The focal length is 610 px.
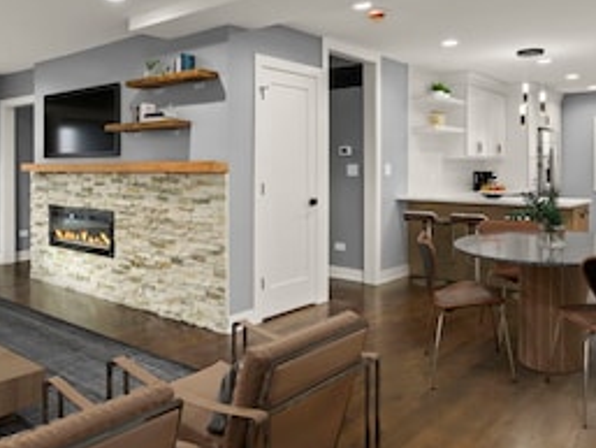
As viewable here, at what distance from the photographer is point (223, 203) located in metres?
4.64

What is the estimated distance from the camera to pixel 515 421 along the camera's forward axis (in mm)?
3249

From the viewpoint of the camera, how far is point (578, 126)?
10285 millimetres

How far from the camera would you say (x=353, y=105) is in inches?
262

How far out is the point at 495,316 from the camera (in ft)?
17.0

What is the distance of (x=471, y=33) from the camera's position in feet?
18.2

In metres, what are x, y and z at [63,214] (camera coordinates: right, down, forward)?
(-2.47, -0.11, 6.09)

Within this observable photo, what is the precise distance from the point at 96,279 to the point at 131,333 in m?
1.39

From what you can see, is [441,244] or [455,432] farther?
[441,244]

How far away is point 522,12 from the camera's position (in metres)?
4.83

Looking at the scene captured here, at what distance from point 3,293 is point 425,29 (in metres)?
4.72

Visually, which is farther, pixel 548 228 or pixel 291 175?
pixel 291 175

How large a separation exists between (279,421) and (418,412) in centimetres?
156

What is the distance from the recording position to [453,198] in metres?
6.69

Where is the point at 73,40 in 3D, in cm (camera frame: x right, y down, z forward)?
(-214, -174, 537)

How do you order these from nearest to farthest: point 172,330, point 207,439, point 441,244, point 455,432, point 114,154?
point 207,439, point 455,432, point 172,330, point 114,154, point 441,244

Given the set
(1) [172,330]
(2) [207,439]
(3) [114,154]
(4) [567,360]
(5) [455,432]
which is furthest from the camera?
(3) [114,154]

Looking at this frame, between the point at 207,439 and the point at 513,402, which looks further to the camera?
the point at 513,402

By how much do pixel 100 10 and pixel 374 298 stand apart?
3.56 meters

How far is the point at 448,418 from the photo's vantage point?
3.25 m

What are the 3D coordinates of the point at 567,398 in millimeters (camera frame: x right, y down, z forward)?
(1425, 916, 3572)

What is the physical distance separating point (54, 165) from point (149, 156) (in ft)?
4.73

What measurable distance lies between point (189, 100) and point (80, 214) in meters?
1.88
